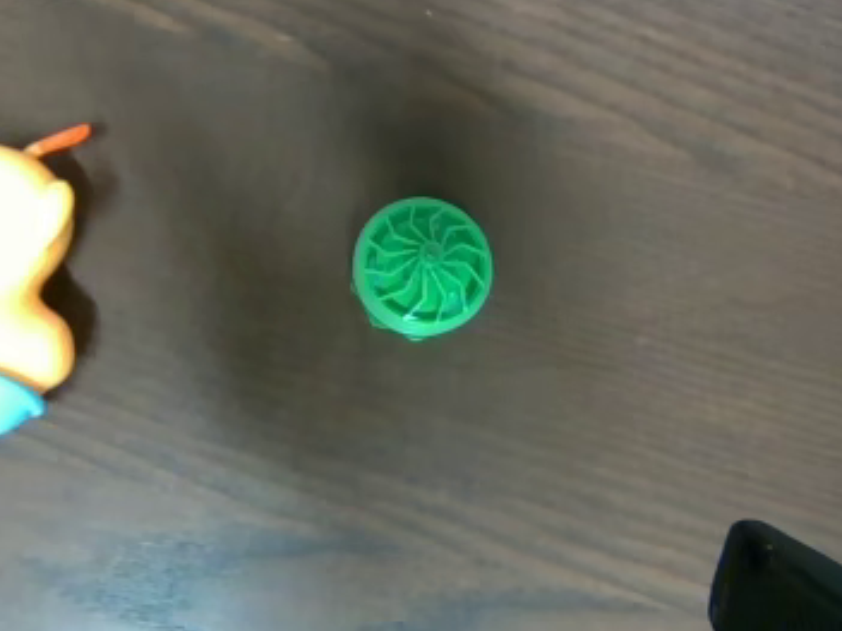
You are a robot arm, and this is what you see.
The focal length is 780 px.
The gripper should back off from the green round toy located at (425, 272); which way should it move sideways?
left
After the gripper moves 3 inches in its pointing direction, are the fingertips short of the point level with the green round toy located at (425, 272)?
Yes.
